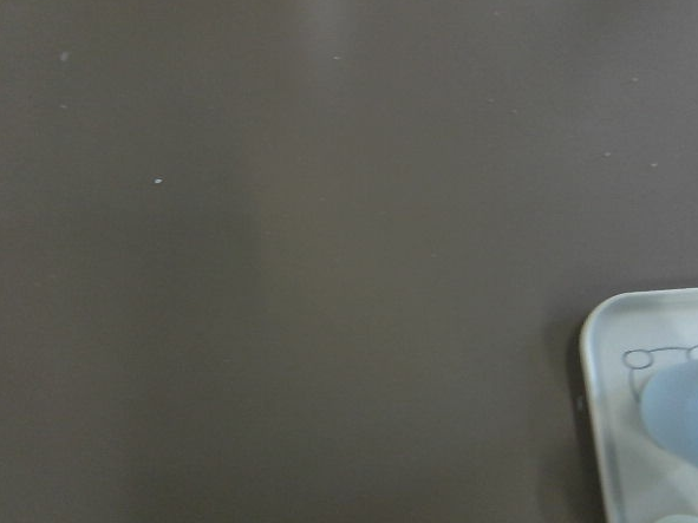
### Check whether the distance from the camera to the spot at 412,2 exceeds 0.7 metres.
no

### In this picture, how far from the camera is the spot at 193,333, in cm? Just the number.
35.6

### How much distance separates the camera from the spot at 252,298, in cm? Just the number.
35.8

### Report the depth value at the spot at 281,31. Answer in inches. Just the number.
15.3

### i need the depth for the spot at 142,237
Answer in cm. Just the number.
36.7

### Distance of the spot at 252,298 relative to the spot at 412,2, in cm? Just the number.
23.5

